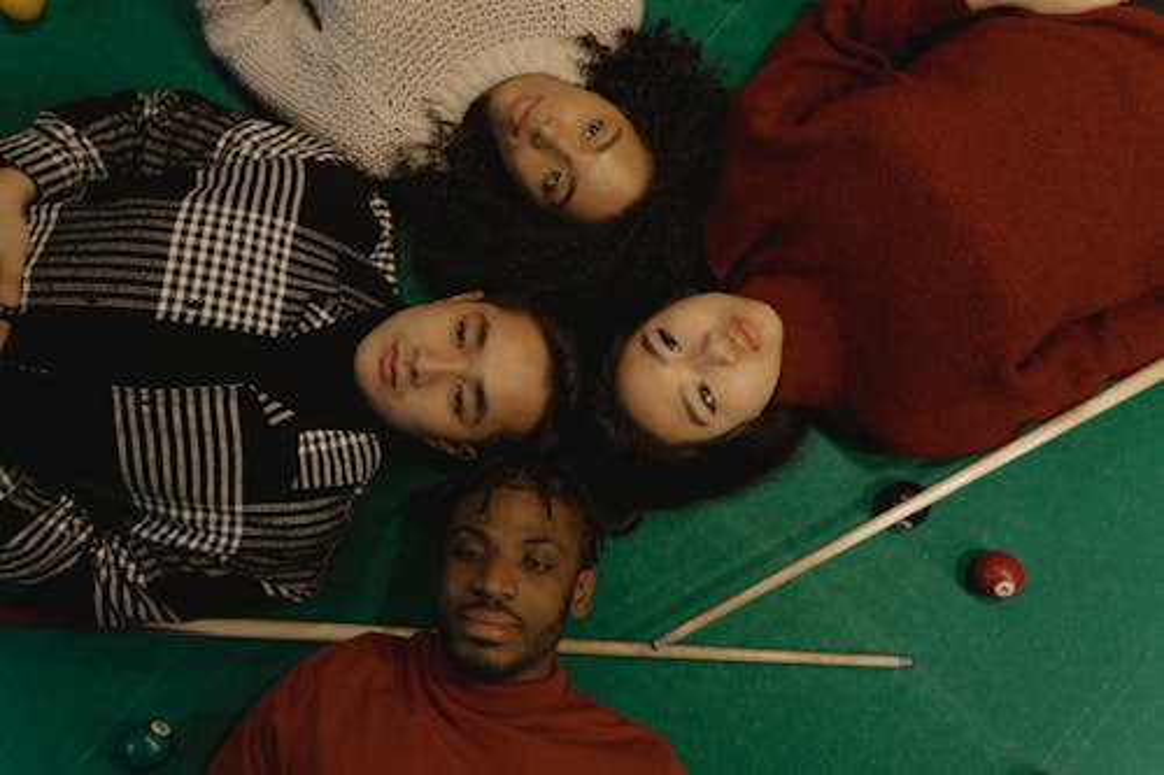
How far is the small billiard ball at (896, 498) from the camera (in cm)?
155.5
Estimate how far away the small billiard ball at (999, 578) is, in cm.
152.6
